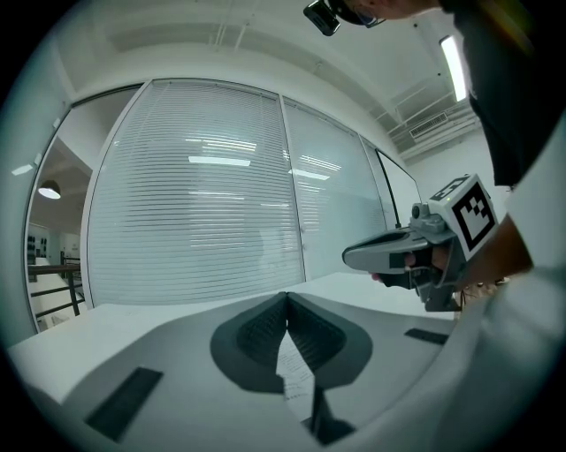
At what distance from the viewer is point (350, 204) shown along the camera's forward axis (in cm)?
96.6

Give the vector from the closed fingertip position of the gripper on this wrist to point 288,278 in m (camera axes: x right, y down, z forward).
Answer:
(0.018, 0.210, 0.537)

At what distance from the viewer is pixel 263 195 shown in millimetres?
667

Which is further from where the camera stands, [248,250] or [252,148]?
[252,148]

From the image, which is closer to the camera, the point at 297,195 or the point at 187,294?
the point at 187,294

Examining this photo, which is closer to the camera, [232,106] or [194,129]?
[194,129]

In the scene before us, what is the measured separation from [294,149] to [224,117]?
48.9 centimetres

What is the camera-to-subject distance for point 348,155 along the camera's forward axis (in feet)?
3.61

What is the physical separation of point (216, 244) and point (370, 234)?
1.16m

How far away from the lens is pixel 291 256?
67.5 centimetres

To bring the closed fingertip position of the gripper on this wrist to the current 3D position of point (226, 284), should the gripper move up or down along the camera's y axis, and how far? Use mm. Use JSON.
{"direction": "down", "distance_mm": 196}

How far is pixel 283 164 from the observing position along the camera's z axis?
754 mm

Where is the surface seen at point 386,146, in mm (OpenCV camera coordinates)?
(1780, -1376, 1755)

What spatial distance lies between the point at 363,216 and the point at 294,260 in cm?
74.6

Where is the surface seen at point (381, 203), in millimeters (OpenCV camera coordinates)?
(1044, -247, 1226)

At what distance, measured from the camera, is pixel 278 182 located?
0.72 m

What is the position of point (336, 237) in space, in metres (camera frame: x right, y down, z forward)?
(0.346, 0.075, 0.836)

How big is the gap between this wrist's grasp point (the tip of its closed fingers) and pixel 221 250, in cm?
51.0

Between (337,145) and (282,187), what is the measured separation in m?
0.80

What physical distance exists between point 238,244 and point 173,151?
1.860 feet

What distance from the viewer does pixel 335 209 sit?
0.88 meters

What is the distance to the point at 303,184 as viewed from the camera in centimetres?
79.0

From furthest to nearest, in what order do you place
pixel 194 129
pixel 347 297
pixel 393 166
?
1. pixel 393 166
2. pixel 194 129
3. pixel 347 297

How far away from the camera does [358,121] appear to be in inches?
56.71

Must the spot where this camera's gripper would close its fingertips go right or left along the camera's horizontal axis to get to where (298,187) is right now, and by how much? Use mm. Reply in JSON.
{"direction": "right", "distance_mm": 80}

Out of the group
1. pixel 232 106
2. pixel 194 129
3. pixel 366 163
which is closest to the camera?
pixel 194 129

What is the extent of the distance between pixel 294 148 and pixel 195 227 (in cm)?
75.4
